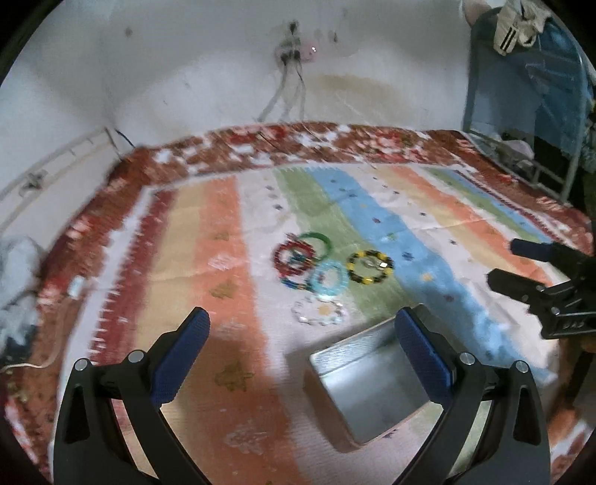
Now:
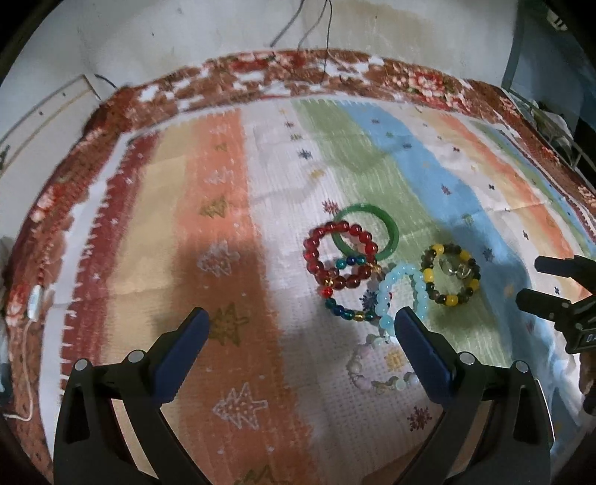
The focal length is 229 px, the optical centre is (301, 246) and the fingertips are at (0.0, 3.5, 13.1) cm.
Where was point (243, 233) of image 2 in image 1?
[238, 248]
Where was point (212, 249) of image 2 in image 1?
[218, 256]
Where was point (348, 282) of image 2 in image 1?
[297, 271]
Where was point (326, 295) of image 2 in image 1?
[283, 277]
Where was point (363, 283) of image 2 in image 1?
[306, 271]
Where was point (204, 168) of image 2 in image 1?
[212, 215]
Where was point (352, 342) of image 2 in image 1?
[297, 300]
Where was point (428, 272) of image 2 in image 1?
[349, 265]
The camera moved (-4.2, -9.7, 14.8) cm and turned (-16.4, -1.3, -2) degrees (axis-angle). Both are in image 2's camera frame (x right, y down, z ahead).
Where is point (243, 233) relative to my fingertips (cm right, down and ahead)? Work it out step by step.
Match in image 1: (238, 248)
Lens distortion: small
Without the rotation = (238, 248) rotated by (16.4, 1.3, 2) degrees = (242, 179)
Parallax in y = 179 - 233 = -54 px
Pixels from centre = 179 - 246 = -67 px
Depth = (focal length · move down - pixels from centre · move ahead) / parallax = (229 · (-9.7) - (-67) · 14.8) / (-54) = (-2221.3 - (-991.6)) / (-54) = -1229.7 / (-54) = 22.8 cm
Right of the camera = (x - centre x) · depth / focal length = (243 - 301) · 22.8 / 229 = -5.8 cm
Down from the camera = (y - centre y) · depth / focal length = (233 - 246) · 22.8 / 229 = -1.3 cm
From the fingertips = (right, down, depth) - fingertips = (-5.8, -1.3, 22.8) - (0.0, 3.5, 13.1) = (-5.8, -4.8, 9.7) cm
Is that point where the fingertips would close? no
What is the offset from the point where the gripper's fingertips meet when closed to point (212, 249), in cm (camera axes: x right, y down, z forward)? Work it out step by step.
Match in image 1: (218, 256)
Lens distortion: small
Without the rotation = (218, 256) rotated by (16.4, 1.3, 2) degrees = (222, 187)
Parallax in y = 187 - 249 = -62 px
Pixels from centre = 187 - 246 = -59 px
Depth = (focal length · move down - pixels from centre · move ahead) / parallax = (229 · (-9.7) - (-59) · 14.8) / (-62) = (-2221.3 - (-873.2)) / (-62) = -1348.1 / (-62) = 21.7 cm
Right of the camera ≈ -9.0 cm
Down from the camera ≈ 0.3 cm
From the fingertips = (right, down, depth) - fingertips = (-9.0, 0.3, 21.7) - (0.0, 3.5, 13.1) = (-9.0, -3.2, 8.6) cm
Is that point where the fingertips would close? no
